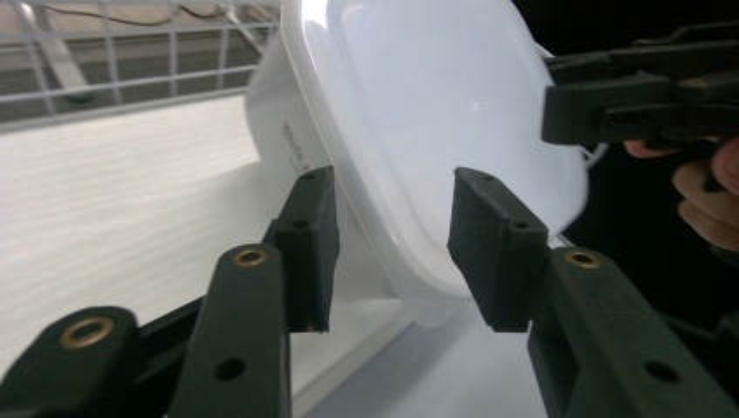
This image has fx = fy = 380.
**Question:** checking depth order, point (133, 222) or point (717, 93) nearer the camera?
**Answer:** point (717, 93)

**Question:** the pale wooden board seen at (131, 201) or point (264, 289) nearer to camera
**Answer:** point (264, 289)

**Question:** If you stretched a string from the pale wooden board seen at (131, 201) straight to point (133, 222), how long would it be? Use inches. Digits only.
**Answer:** 1.0

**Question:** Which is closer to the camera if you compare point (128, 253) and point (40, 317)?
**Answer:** point (40, 317)

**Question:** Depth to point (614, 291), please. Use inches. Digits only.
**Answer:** 2.6

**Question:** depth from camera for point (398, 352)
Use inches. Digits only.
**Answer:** 14.4

